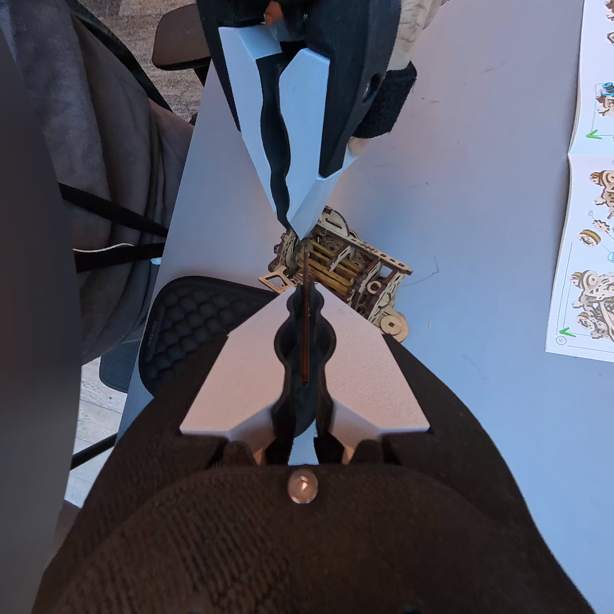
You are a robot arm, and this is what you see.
Query: How far off is the surface at 418,209 from whoever took this picture? A rough figure will do. Answer in a sentence.
Result: The estimated depth of the surface at 418,209 from the camera is 22 centimeters.
Query: So how far away from us is the surface at 122,360 in this picture? A rough figure will do. Answer in a sentence.
Result: From the viewpoint of this photo, the surface at 122,360 is 42 centimeters away.
Query: Work out how far the surface at 114,79 is from the camera's viewpoint. A rough figure will do. Answer in a sentence.
Result: The z-distance from the camera to the surface at 114,79 is 23 centimeters.
Query: how far is the surface at 287,73 from the surface at 281,129 in real life
A rough figure will do. Answer in a sentence.
Result: The distance of the surface at 281,129 from the surface at 287,73 is about 3 centimeters.
Query: Give the depth of the surface at 287,73 relative to the camera. A rough figure will do. Answer in a sentence.
Result: In camera coordinates, the surface at 287,73 has a depth of 10 centimeters.
